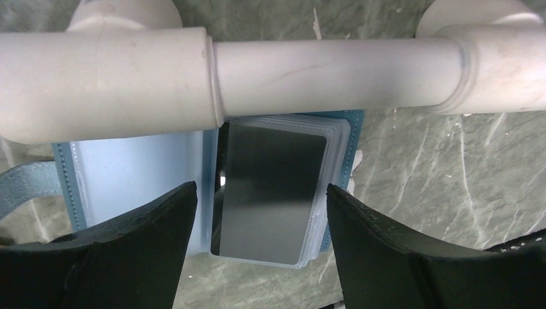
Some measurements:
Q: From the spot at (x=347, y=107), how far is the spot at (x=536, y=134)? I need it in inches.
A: The 3D distance between the spot at (x=347, y=107) and the spot at (x=536, y=134) comes to 7.0 inches.
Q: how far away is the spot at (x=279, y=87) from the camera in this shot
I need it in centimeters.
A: The distance between the lens and the spot at (x=279, y=87) is 9.0 centimeters.
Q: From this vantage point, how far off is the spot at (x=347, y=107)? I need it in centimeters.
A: The camera is separated from the spot at (x=347, y=107) by 10.3 centimeters.
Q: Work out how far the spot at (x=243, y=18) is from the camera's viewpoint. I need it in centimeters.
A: The estimated depth of the spot at (x=243, y=18) from the camera is 13.1 centimeters.
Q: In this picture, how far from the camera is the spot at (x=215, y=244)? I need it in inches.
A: Relative to the camera, the spot at (x=215, y=244) sits at a depth of 6.5 inches.
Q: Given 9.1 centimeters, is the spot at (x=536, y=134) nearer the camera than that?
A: no
